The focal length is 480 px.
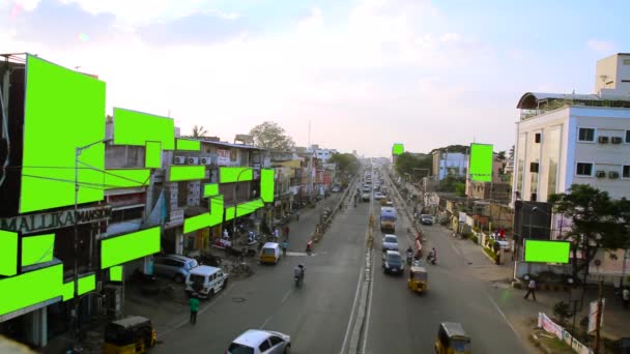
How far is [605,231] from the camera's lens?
73.1 feet

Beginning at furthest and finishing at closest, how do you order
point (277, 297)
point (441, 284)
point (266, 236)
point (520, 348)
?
point (266, 236) > point (441, 284) > point (277, 297) > point (520, 348)

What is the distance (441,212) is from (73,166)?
53722 millimetres

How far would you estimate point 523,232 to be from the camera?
96.7 feet

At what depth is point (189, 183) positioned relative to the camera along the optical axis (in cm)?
3291

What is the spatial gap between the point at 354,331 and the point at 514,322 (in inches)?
321

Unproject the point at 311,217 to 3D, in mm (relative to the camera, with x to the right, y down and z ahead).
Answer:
(-454, 5122, 59875)

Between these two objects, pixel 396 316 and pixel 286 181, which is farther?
pixel 286 181

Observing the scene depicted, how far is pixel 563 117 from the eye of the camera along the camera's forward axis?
32.3 metres

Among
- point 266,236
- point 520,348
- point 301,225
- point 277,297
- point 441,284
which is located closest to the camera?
point 520,348

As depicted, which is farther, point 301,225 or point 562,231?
point 301,225

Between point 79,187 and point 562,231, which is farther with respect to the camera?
point 562,231

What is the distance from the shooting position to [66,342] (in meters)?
16.7

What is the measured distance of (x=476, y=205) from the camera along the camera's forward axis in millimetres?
55000

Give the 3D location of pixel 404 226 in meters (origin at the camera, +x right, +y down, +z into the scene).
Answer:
(10.70, 5.88, 57.12)

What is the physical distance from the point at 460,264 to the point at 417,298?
12.0 metres

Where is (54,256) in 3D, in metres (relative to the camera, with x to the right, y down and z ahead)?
(-9.63, 2.93, 17.69)

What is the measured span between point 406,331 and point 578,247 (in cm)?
1111

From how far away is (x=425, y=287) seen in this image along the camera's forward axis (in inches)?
1009

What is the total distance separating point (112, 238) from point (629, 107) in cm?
3202

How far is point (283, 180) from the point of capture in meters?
60.4

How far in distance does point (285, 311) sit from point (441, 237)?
30968mm

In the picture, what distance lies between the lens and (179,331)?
731 inches
